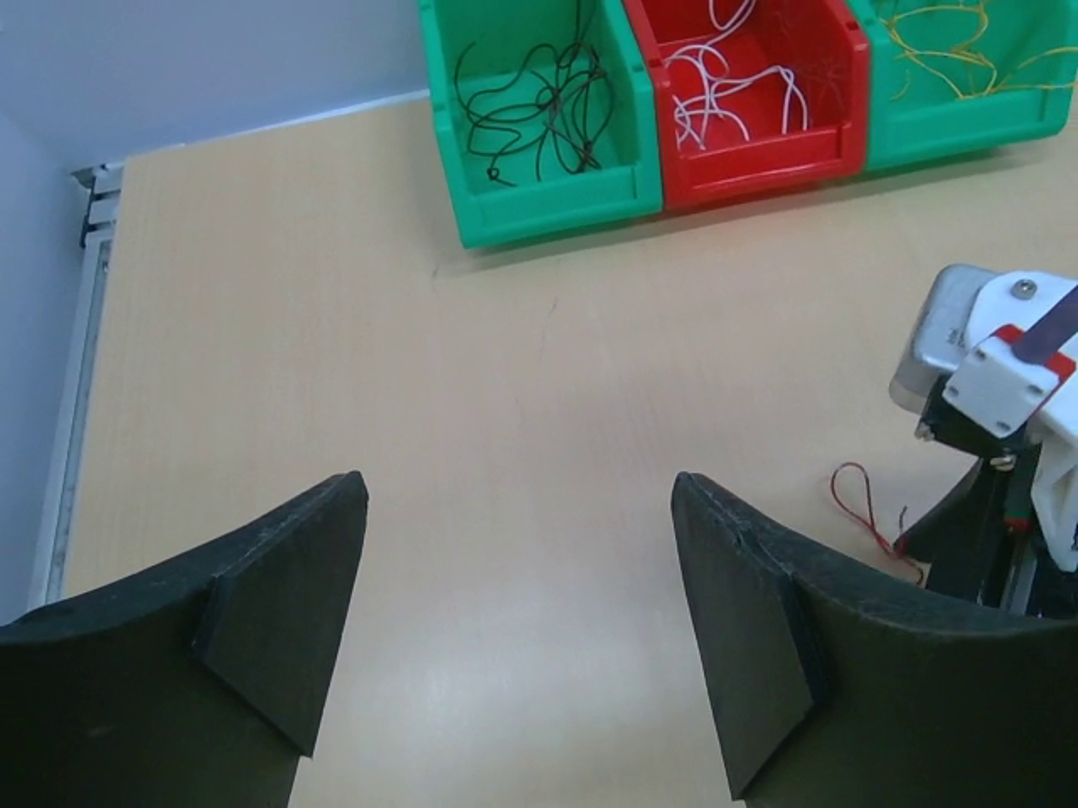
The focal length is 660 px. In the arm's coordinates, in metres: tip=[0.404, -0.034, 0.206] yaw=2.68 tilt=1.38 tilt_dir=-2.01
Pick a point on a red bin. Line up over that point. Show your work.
Red bin: pixel (814, 37)
Where the gripper would land: (568, 631)
Gap right in the image ≈ 0.159 m
Gap up in the image ≈ 0.324 m
Image right, in the arm's axes = (cos(yaw), sin(yaw)) = (cos(2.68), sin(2.68)) = (-0.895, 0.445)
Image up, in the arm's axes = (-sin(yaw), cos(yaw)) = (-0.445, -0.895)
Move = gap right × image right + gap up × image up = 0.159 × (-0.895, 0.445) + 0.324 × (-0.445, -0.895) = (-0.286, -0.219) m
Target = tip + move = (0.404, -0.034) + (-0.286, -0.219) = (0.118, -0.253) m
Length of the move = √((-0.286)² + (-0.219)²) = 0.360 m
Lined up already (within 0.02 m)? 0.360 ≥ 0.02, so no
